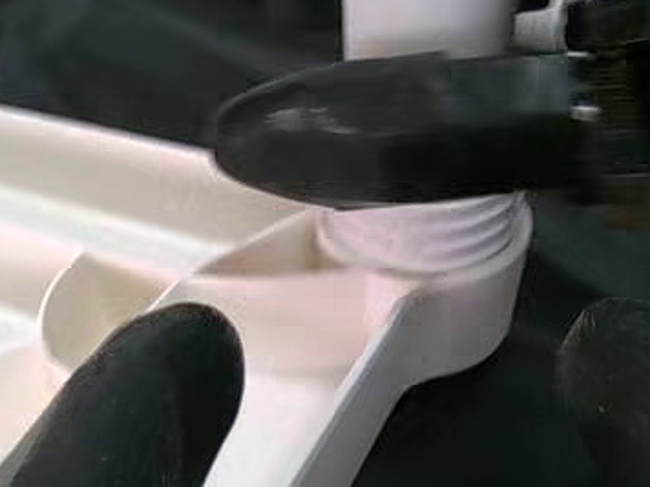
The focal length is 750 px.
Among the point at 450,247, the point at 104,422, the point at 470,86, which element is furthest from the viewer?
the point at 450,247

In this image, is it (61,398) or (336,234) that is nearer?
(61,398)

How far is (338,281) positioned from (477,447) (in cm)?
6.1

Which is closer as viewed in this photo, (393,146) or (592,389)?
(592,389)

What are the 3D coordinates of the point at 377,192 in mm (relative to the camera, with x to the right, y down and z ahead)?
(10, -9, 136)

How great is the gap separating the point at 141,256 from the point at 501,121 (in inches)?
5.86

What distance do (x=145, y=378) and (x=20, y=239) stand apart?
184 millimetres

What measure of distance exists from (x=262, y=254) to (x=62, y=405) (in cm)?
13.8

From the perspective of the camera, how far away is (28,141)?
0.267m

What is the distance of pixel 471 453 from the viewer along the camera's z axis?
0.202m

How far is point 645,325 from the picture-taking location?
8.3 cm

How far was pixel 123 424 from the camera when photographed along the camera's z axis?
0.068 meters

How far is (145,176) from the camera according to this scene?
0.248 metres

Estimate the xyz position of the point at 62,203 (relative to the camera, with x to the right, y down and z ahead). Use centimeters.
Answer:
(-9.4, -1.4, 27.0)

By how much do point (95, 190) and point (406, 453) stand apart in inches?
5.52

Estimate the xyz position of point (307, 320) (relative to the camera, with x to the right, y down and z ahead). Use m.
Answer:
(-0.005, 0.022, 0.207)

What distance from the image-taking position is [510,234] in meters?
0.205

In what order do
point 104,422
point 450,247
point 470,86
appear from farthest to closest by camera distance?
point 450,247 → point 470,86 → point 104,422

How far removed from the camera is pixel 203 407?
0.083 metres

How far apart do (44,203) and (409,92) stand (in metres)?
0.186

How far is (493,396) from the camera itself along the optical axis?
0.724 ft

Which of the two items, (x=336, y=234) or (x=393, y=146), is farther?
(x=336, y=234)

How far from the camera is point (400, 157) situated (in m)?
0.131
